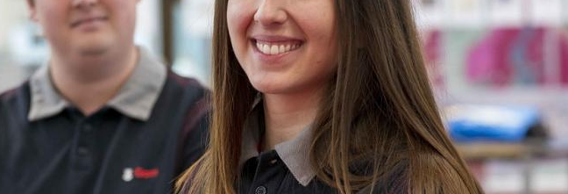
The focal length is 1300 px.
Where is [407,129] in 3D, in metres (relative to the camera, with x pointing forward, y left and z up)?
(1.36, -0.13, -0.03)

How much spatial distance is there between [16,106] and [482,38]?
25.7 ft

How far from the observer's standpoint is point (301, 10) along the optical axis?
1.37m

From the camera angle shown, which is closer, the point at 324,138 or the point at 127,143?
the point at 324,138

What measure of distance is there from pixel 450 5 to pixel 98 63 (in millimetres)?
7398

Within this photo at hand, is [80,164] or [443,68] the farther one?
[443,68]

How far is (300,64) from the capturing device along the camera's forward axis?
1392 mm

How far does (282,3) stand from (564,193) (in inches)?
243

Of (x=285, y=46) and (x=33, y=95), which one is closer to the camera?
(x=285, y=46)

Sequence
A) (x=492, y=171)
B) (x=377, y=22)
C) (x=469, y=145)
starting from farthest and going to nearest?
(x=492, y=171) → (x=469, y=145) → (x=377, y=22)

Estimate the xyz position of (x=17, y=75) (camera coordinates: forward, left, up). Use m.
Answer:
(7.11, 1.46, 0.12)

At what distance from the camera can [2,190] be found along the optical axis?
2.02m

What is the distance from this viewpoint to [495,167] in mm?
8630

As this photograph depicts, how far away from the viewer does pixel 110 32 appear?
2110 millimetres

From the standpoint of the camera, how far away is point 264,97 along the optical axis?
1.57 metres

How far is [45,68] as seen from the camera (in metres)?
2.18

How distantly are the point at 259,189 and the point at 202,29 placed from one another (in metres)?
5.72

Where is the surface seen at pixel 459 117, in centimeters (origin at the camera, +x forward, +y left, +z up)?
(601, -80, -9)

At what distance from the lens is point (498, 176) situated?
318 inches

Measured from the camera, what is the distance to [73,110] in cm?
209

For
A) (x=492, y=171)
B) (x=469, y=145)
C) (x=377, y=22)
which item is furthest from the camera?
(x=492, y=171)

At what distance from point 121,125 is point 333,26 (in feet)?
2.48

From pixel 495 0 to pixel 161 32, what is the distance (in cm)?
270
